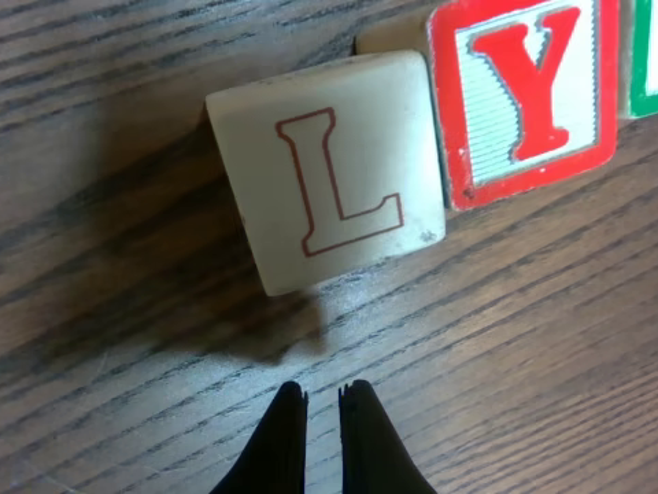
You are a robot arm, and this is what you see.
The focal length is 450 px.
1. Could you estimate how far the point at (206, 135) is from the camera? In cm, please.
Roughly 8.5cm from the viewpoint.
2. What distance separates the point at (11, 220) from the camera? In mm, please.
Roughly 81mm from the viewpoint.
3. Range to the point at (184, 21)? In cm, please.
7.7cm.
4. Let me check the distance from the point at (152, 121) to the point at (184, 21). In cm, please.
Straight line: 1.8cm.
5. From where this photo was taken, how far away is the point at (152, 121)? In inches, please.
3.2in or so.
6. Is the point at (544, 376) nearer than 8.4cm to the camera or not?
nope
